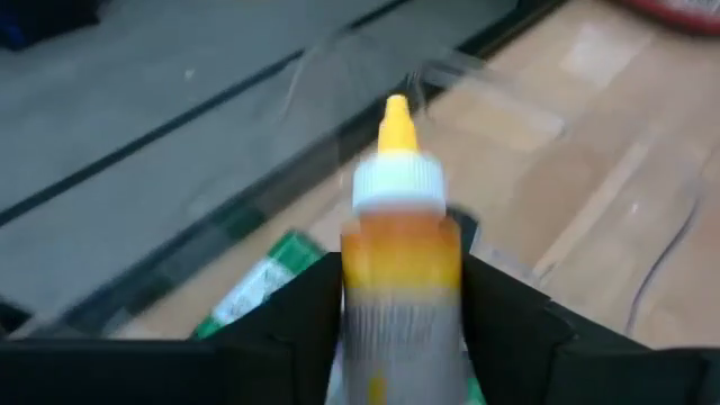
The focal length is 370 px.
**Question:** How far is the spot at pixel (x=199, y=82) from where the picture was taken? Report lengths in m. A rough figure will do. Just the number.
**Answer:** 1.8

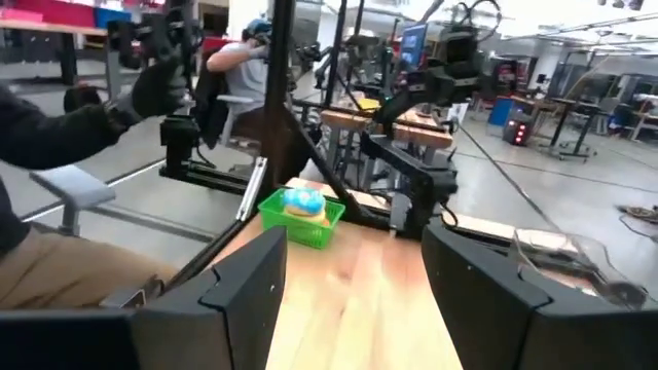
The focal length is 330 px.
**Question:** How far is the spot at pixel (x=525, y=206) from where the picture was taken? Report lengths in m. A rough figure will do. Just the number.
**Answer:** 3.2

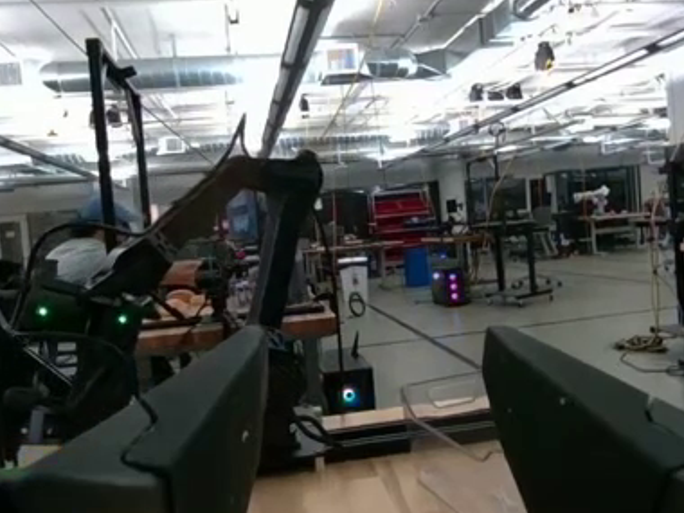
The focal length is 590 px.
**Question:** How far is the spot at pixel (x=449, y=265) from where the picture was taken? Report lengths in m. A rough figure will do. Just the number.
**Answer:** 6.1

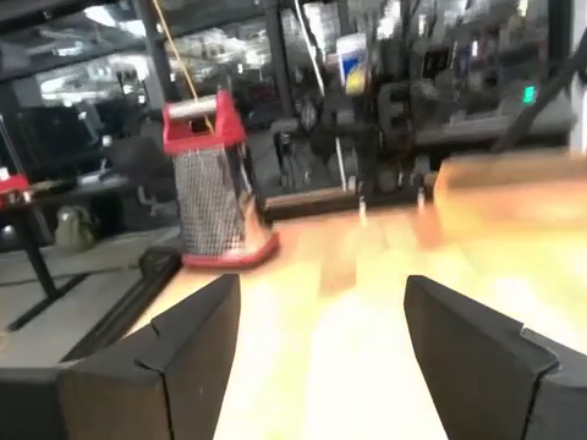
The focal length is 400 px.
**Question:** How far is the spot at pixel (x=313, y=243) from where the picture was taken? Report lengths in m. A rough figure will do. Just the number.
**Answer:** 0.7

